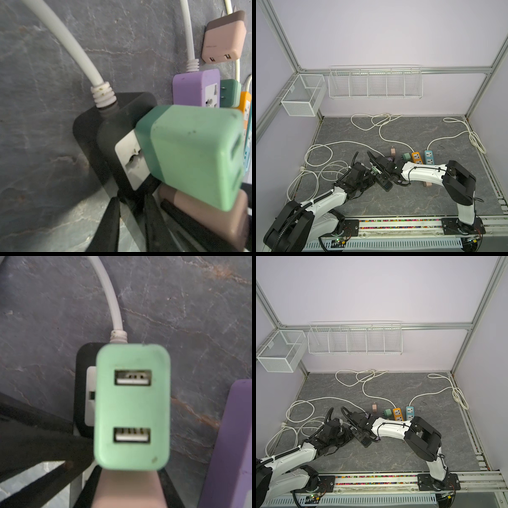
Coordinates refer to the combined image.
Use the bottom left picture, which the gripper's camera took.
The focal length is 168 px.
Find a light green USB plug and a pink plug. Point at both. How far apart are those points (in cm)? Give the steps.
Light green USB plug: at (132, 406), depth: about 5.6 cm
Pink plug: at (129, 504), depth: about 5.4 cm
Offset across the image: about 2.9 cm
Depth offset = 5.6 - 5.4 = 0.2 cm
Distance = sqrt(offset across the image^2 + depth offset^2) = sqrt(2.9^2 + 0.2^2) = 2.9 cm
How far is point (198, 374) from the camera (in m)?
0.132
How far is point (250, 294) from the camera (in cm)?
13.4
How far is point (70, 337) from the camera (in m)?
0.135
